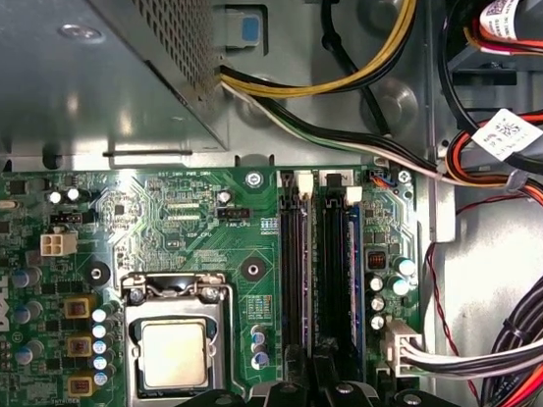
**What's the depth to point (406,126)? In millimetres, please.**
198 mm

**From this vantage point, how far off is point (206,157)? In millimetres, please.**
196 mm

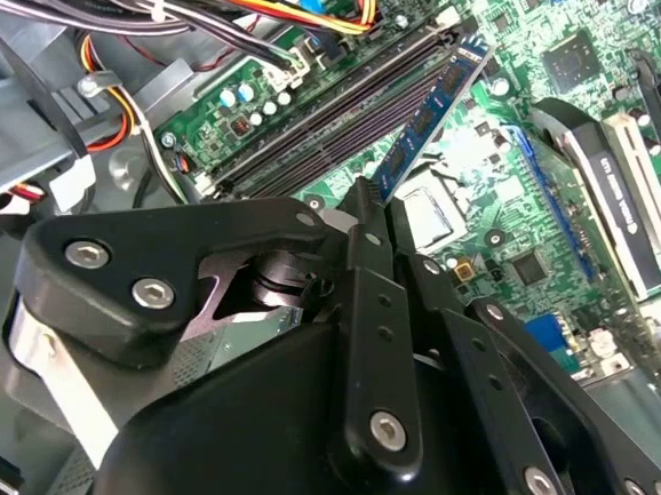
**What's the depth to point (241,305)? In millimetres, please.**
111 mm

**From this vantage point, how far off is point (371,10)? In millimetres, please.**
177 mm

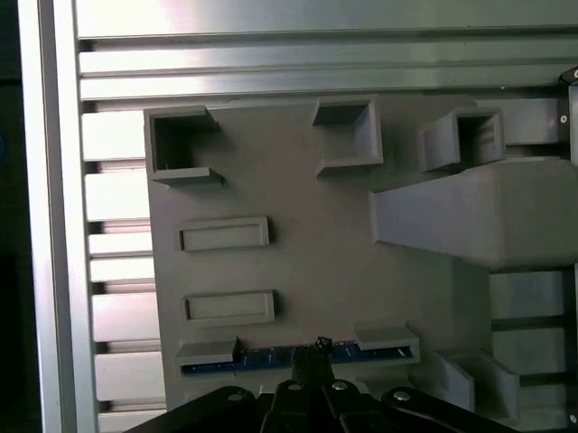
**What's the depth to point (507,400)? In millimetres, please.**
202 mm

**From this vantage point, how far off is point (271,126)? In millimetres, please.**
227 mm

